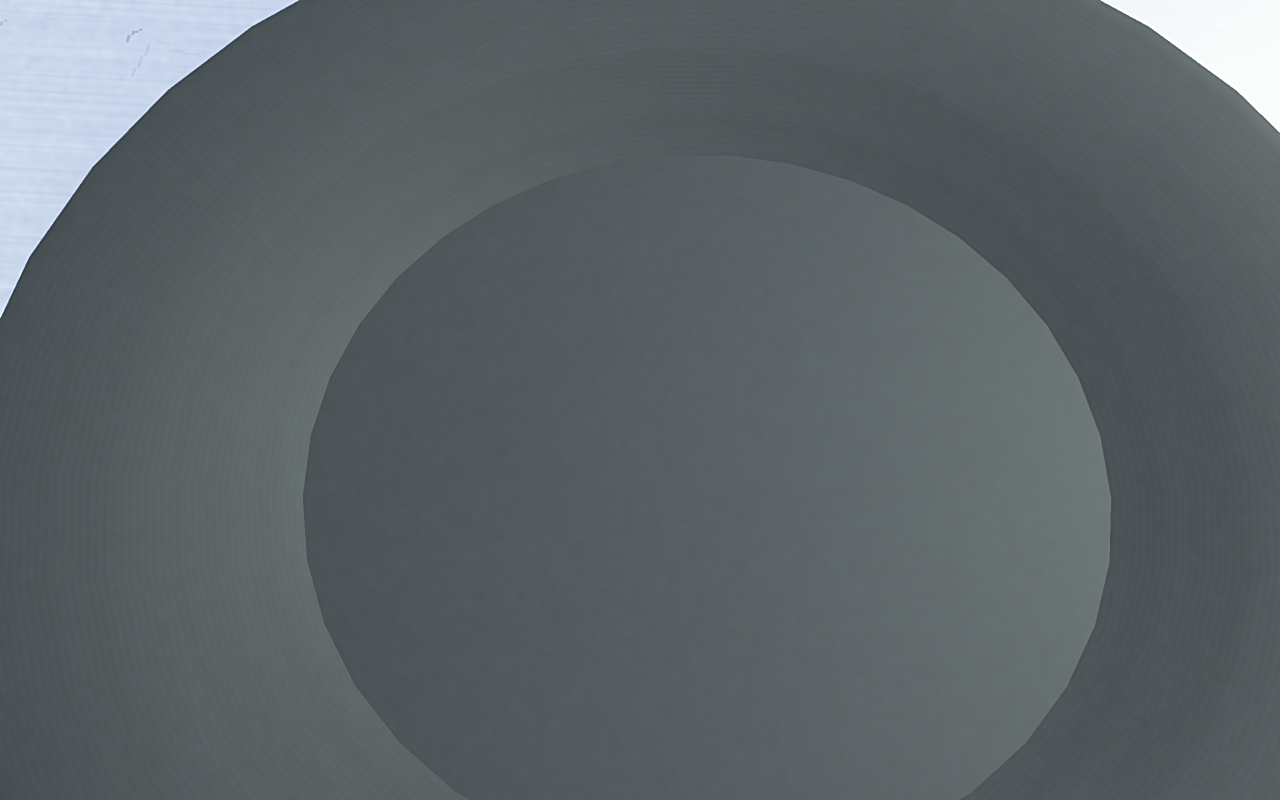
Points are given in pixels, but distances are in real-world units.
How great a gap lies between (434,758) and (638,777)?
0.026 metres

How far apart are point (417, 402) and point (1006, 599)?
0.088m

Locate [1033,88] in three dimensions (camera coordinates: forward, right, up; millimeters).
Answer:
(241, 62, 49)

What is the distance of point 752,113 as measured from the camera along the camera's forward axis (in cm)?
24.7

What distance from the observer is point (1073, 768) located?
0.192 metres

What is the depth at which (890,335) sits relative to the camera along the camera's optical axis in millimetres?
229

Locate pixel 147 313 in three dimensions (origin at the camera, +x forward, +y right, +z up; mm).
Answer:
(219, -71, 12)

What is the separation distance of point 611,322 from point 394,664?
61mm

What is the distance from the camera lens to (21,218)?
0.245 meters

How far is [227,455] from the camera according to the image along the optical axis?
21.4cm

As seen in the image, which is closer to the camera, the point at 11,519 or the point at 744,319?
the point at 11,519

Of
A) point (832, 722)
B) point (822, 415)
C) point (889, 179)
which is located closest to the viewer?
point (832, 722)

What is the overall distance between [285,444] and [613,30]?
87 mm

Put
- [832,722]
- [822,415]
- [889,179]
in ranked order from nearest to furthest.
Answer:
[832,722]
[822,415]
[889,179]

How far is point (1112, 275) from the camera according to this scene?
0.751 feet

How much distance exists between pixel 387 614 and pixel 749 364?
6.4cm

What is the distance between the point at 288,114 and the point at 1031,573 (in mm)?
131

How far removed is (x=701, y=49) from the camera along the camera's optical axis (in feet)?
0.819

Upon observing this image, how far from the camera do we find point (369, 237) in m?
0.235

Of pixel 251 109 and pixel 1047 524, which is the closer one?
pixel 1047 524

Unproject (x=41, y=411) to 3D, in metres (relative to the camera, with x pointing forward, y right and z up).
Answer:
(0.208, -0.082, -0.002)

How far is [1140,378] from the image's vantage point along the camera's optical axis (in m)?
0.221

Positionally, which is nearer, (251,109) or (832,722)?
(832,722)
